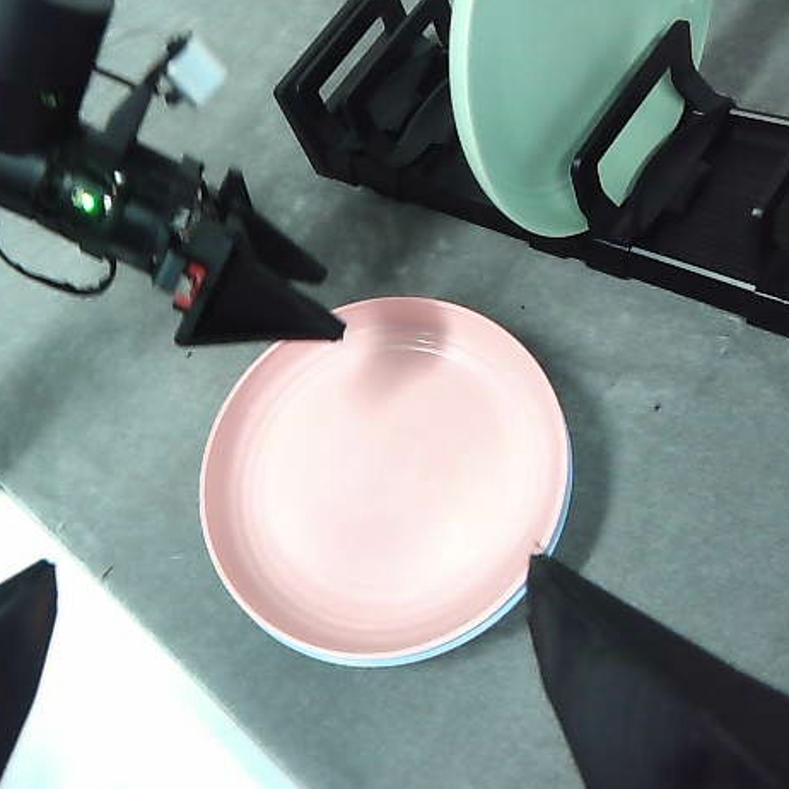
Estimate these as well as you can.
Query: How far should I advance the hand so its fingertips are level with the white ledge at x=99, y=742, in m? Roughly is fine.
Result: 0.23 m
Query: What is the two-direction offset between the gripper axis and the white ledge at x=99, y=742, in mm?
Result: 109 mm to the left, then 267 mm down
